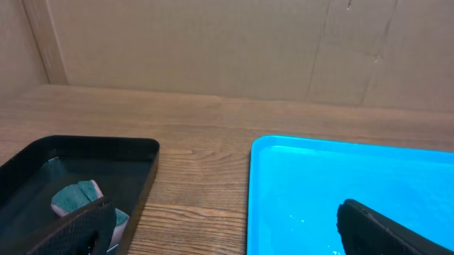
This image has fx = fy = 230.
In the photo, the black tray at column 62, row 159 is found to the left of the gripper.
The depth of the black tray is 35.8 cm.
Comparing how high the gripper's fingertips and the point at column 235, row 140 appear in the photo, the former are lower.
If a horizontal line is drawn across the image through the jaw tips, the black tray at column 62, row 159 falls above it.
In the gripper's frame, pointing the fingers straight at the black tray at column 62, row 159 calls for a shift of 26.0 cm to the left and 13.0 cm down.
